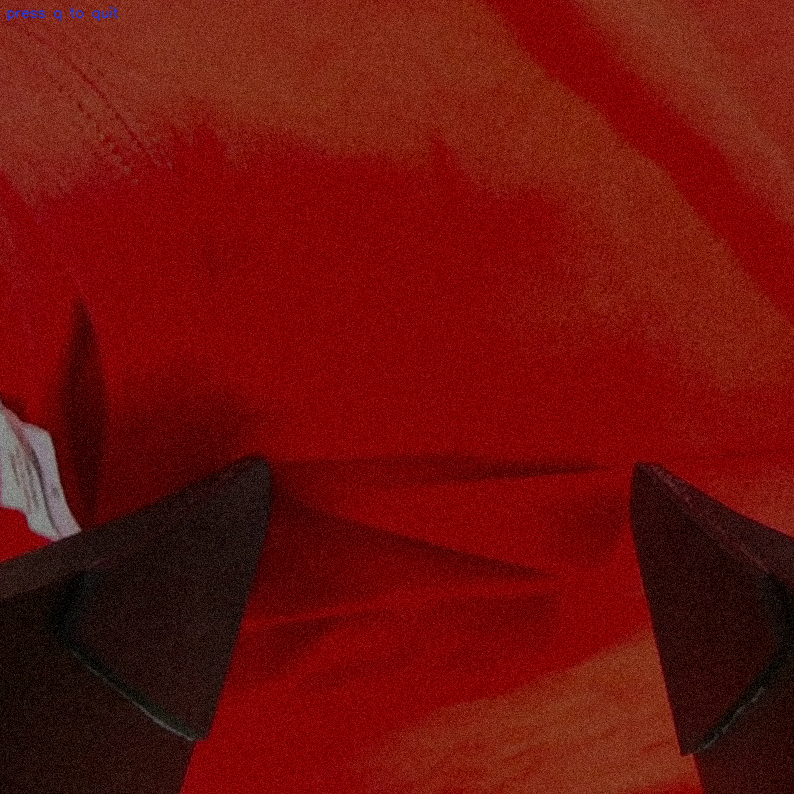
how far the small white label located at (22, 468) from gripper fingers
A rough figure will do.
9 cm.
